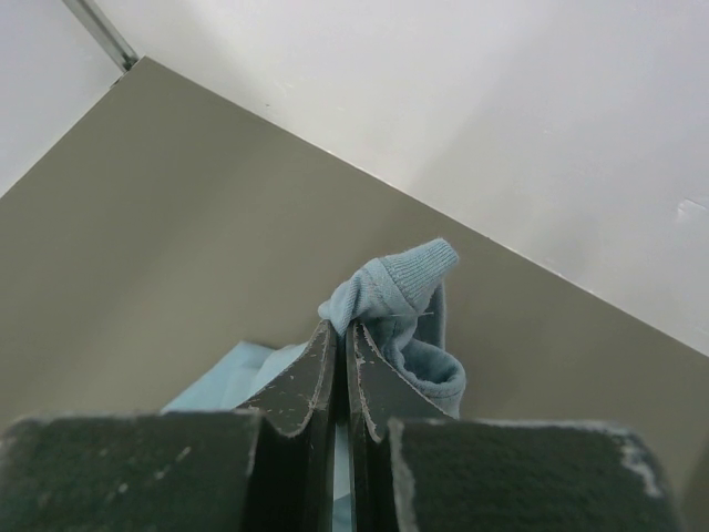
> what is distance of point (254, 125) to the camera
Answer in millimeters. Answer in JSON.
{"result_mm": 579}
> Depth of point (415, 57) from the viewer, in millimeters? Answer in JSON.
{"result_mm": 304}
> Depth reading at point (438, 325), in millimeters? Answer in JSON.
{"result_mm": 154}
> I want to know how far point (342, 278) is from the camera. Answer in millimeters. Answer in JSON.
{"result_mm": 475}
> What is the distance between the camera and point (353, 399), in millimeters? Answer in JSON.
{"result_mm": 85}
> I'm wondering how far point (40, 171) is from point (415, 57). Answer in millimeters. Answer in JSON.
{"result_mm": 593}
